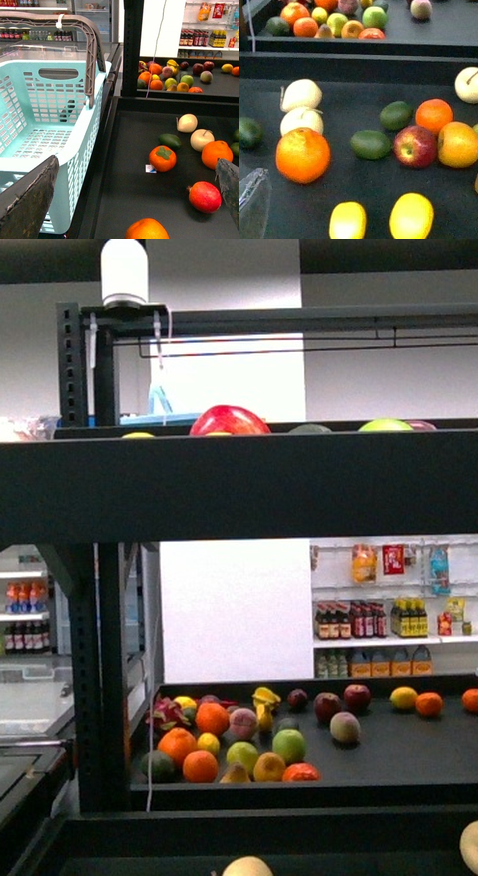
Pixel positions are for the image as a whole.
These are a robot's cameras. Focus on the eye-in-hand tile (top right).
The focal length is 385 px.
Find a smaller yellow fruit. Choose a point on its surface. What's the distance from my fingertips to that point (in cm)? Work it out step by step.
Where the fingertips would meet: at (422, 184), depth: about 10.0 cm
Smaller yellow fruit: at (349, 225), depth: about 57.3 cm
Ahead = object depth - fingertip depth = 57.3 - 10.0 = 47.3 cm
Right of the fingertips: about -7.2 cm
Down from the fingertips: about 16.8 cm
Total distance = sqrt(ahead^2 + right^2 + down^2) = sqrt(47.3^2 + (-7.2)^2 + 16.8^2) = 50.7 cm
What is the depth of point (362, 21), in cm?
142.5
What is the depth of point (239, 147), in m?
0.785
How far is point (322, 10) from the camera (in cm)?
147.3
